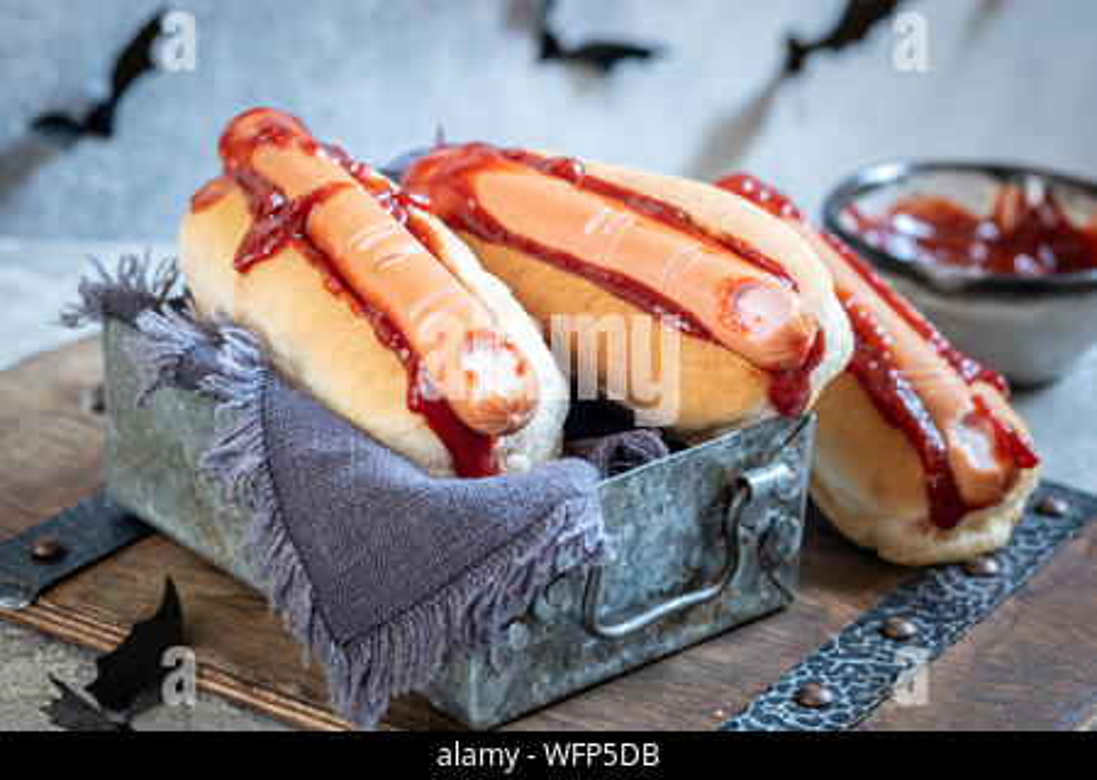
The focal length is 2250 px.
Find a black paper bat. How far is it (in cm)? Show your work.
Location: (140, 656)
Opposite edges: (103, 708), (176, 593)
Size in the image = √((176 − 103)² + (708 − 593)²) = 136 px
Physical size ≈ 3.7 cm
Distance = focal length × physical size ÷ size in the image = 2250 × 3.7 ÷ 136 = 61.2 cm
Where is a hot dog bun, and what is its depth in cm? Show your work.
Location: (591, 301)
Opposite edges: (410, 174), (834, 374)
Size in the image = √((834 − 410)² + (374 − 174)²) = 469 px
Physical size ≈ 13.1 cm
Distance = focal length × physical size ÷ size in the image = 2250 × 13.1 ÷ 469 = 62.8 cm
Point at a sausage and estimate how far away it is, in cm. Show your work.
Location: (393, 274)
Opposite edges: (247, 113), (527, 422)
Size in the image = √((527 − 247)² + (422 − 113)²) = 417 px
Physical size ≈ 11.2 cm
Distance = focal length × physical size ÷ size in the image = 2250 × 11.2 ÷ 417 = 60.4 cm
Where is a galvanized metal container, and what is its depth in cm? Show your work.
Location: (583, 615)
Opposite edges: (110, 483), (793, 586)
Size in the image = √((793 − 110)² + (586 − 483)²) = 691 px
Physical size ≈ 19.0 cm
Distance = focal length × physical size ÷ size in the image = 2250 × 19.0 ÷ 691 = 61.9 cm
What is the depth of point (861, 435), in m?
0.68
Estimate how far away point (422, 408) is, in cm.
58.8
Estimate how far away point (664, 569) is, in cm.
61.4
